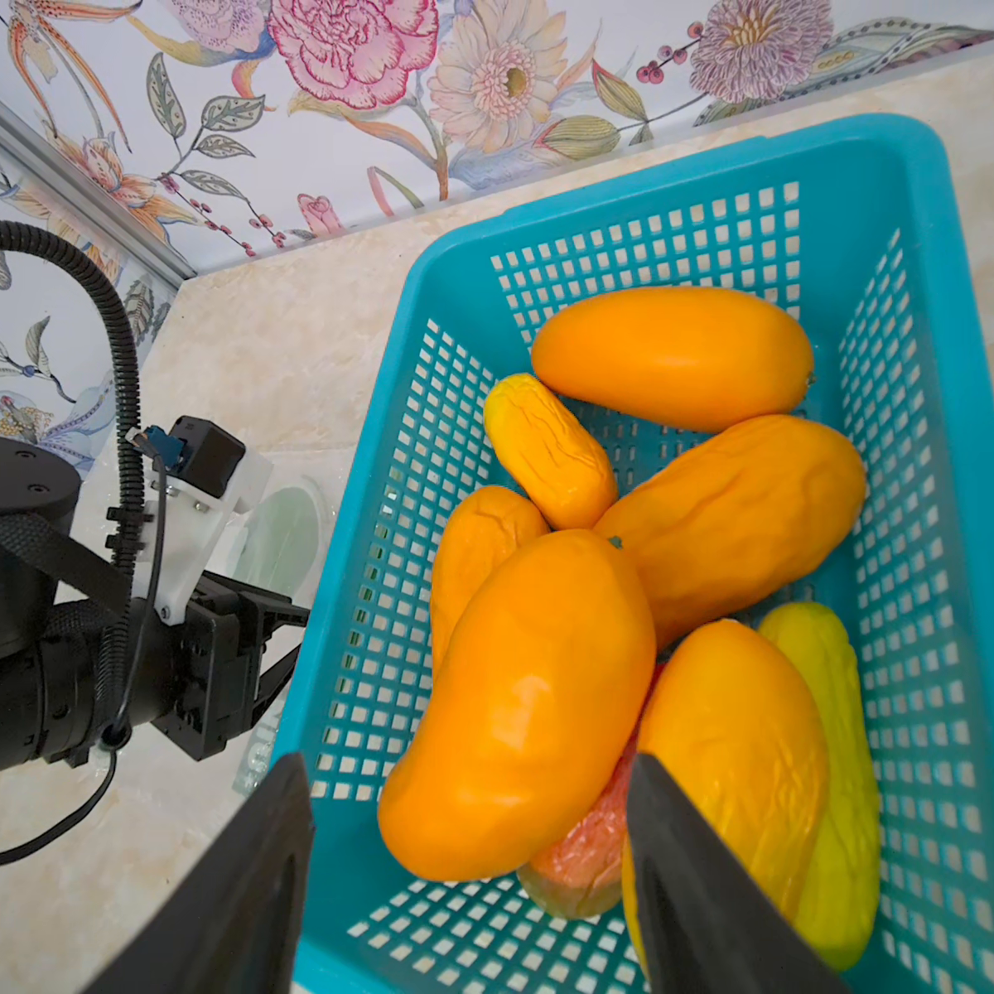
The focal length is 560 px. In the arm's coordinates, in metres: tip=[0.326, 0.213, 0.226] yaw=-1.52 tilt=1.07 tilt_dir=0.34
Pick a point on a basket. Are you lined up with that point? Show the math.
Basket: pixel (817, 215)
Going straight down, the gripper lands at: (690, 817)
Offset right in the picture: about 0.117 m
Offset up in the picture: about 0.239 m
Picture right, in the arm's axes = (cos(yaw), sin(yaw)) = (cos(-1.52), sin(-1.52)) = (0.051, -0.999)
Picture up, in the arm's axes = (-sin(yaw), cos(yaw)) = (0.999, 0.051)
Move = offset right * picture right + offset up * picture up = 0.117 * (0.051, -0.999) + 0.239 * (0.999, 0.051) = (0.245, -0.105) m
Goal = tip + move = (0.326, 0.213) + (0.245, -0.105) = (0.571, 0.108) m
Length of the move = sqrt(0.245^2 + (-0.105)^2) = 0.267 m
Lined up (within 0.02 m)? 0.267 >= 0.02, so no
